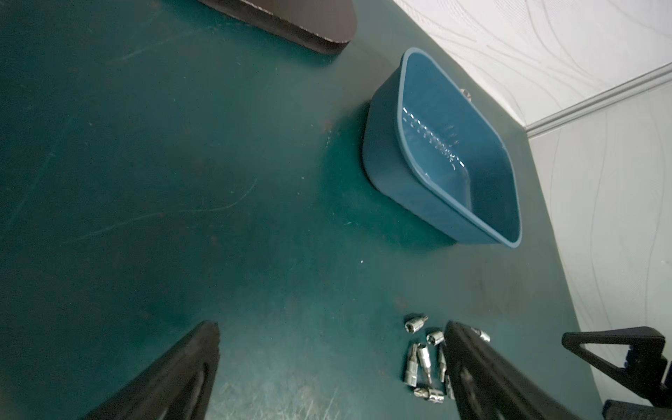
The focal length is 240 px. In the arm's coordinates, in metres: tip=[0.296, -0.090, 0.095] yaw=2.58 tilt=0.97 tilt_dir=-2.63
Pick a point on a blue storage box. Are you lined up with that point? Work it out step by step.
Blue storage box: at (437, 162)
Where the gripper would land if lowered straight down: (263, 320)
Offset right in the picture ≈ 0.231 m
Offset up in the picture ≈ 0.181 m
Picture right, in the arm's axes = (cos(yaw), sin(yaw)) = (cos(2.58), sin(2.58)) = (-0.846, 0.533)
Picture up, in the arm's axes = (-sin(yaw), cos(yaw)) = (-0.533, -0.846)
Move = offset right × picture right + offset up × picture up = 0.231 × (-0.846, 0.533) + 0.181 × (-0.533, -0.846) = (-0.292, -0.030) m
New position = tip + move = (0.296, -0.090) + (-0.292, -0.030) = (0.004, -0.120) m
Distance to move = √((-0.292)² + (-0.030)²) = 0.294 m
Lined up (within 0.02 m)? 0.294 ≥ 0.02, so no
